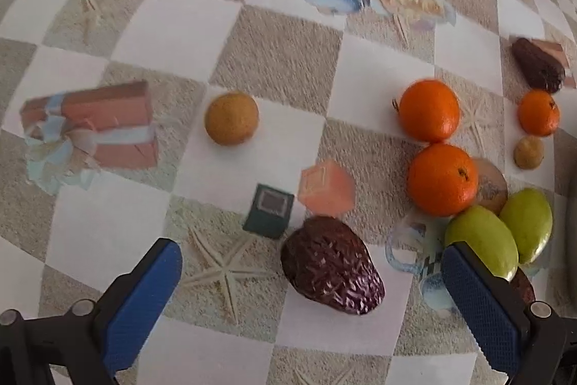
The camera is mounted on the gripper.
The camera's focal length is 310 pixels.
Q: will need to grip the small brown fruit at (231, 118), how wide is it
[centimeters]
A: 2.5 centimetres
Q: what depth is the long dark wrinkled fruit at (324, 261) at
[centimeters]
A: 11.9 centimetres
